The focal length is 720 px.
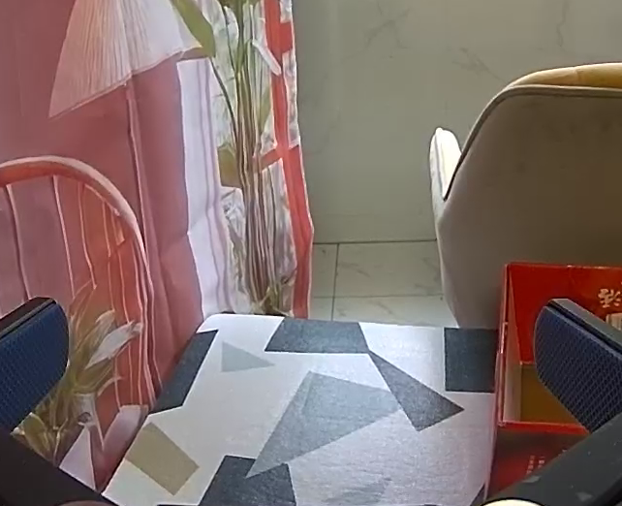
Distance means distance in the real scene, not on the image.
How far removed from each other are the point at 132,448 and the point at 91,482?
0.058m

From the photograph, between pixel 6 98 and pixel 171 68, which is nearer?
pixel 6 98

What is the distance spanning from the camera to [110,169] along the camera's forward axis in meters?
0.607

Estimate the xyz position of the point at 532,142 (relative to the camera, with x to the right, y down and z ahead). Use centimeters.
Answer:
(20.3, -9.7, 63.7)

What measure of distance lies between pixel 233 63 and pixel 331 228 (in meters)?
1.286

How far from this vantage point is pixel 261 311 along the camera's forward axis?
3.420ft

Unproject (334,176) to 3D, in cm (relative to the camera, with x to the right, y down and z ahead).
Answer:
(6.7, -21.4, 204.4)

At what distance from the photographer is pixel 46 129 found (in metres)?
0.506

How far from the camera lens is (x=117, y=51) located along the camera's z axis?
23.16 inches

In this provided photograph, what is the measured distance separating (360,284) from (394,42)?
64.4 cm

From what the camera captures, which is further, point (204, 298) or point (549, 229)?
point (204, 298)

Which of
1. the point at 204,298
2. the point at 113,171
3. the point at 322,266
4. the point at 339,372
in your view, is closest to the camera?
the point at 113,171

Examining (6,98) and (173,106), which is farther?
(173,106)

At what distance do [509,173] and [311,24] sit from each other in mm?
1281

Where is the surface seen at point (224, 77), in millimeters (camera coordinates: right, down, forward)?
(-103, -207, 839)

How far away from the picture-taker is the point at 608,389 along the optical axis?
0.365 feet

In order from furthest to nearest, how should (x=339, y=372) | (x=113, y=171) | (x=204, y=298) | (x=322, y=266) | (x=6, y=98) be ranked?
(x=322, y=266) > (x=204, y=298) > (x=339, y=372) > (x=113, y=171) > (x=6, y=98)

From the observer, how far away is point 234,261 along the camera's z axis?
3.068ft

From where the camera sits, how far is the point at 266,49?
3.188ft

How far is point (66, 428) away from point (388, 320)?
1.272 meters

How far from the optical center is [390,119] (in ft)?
6.386

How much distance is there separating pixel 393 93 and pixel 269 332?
1225 mm

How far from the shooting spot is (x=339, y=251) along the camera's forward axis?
206.9 cm
